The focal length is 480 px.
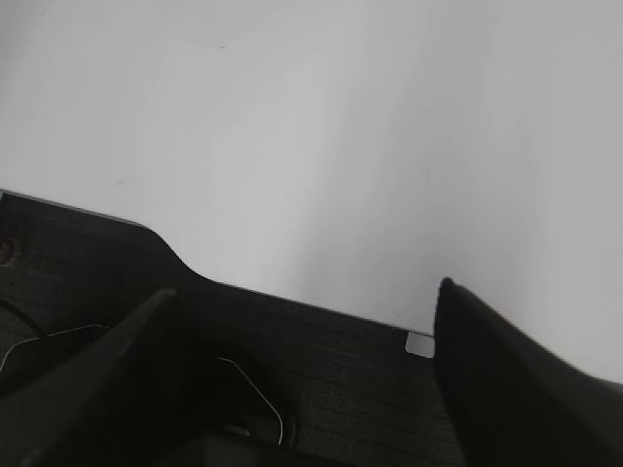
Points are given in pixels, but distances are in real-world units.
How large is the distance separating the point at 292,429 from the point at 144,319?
1035mm

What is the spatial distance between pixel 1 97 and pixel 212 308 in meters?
0.832

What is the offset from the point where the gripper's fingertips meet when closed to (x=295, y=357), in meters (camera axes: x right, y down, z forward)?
(-0.040, 0.297, 0.967)

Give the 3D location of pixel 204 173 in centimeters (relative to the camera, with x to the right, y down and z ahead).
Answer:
(-7.6, -3.0, 33.4)

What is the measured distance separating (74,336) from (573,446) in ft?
4.060

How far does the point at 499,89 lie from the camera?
0.351 m

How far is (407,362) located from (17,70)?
95.3 cm

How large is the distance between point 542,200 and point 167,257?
0.994 metres

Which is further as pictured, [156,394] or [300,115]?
[300,115]

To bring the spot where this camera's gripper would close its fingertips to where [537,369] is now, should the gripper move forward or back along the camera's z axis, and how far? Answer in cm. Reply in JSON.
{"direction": "back", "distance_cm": 4.0}

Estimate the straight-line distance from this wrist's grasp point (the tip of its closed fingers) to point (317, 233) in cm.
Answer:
20.2

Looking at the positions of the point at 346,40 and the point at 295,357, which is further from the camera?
the point at 295,357

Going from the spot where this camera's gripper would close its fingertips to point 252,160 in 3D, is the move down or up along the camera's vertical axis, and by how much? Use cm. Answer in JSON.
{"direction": "up", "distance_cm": 6.5}

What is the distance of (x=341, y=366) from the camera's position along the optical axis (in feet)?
3.551

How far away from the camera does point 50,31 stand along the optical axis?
0.364 meters

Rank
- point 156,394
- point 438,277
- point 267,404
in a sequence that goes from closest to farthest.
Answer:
point 156,394
point 438,277
point 267,404

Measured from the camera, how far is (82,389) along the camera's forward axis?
0.076m

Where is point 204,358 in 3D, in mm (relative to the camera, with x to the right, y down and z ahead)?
(-242, 318, 1066)

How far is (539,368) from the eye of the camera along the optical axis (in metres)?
0.081

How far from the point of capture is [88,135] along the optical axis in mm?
341

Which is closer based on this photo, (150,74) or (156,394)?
(156,394)

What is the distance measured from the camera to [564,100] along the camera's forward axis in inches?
13.72

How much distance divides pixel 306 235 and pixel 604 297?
7.80 inches

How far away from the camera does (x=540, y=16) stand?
0.368 meters

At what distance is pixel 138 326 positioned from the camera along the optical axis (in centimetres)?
9.7

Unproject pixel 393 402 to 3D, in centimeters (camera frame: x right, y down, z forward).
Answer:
(17.9, 41.6, 107.1)

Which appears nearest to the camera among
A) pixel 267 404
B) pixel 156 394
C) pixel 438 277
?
pixel 156 394
